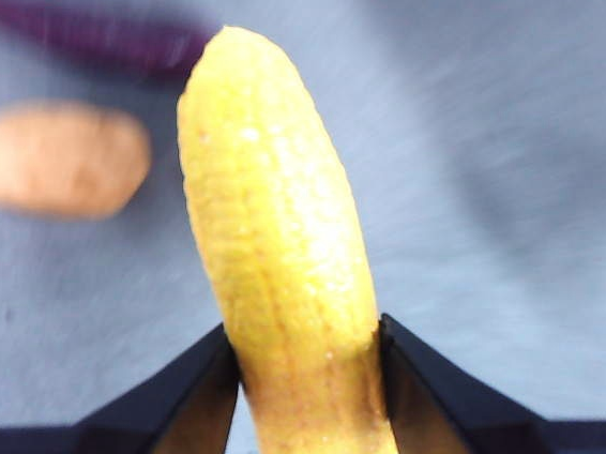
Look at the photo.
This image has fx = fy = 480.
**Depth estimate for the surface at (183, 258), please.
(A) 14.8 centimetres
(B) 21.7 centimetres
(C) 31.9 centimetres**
C

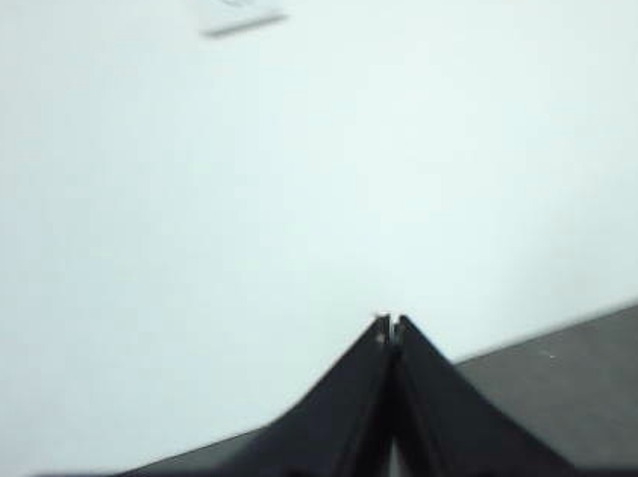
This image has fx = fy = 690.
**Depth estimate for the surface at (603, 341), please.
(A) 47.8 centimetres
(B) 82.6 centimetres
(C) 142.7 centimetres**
B

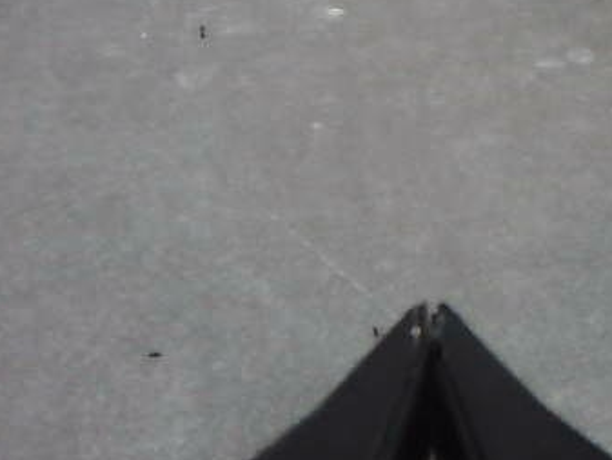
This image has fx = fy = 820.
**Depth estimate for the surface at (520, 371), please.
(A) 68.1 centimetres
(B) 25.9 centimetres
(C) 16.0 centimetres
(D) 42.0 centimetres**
B

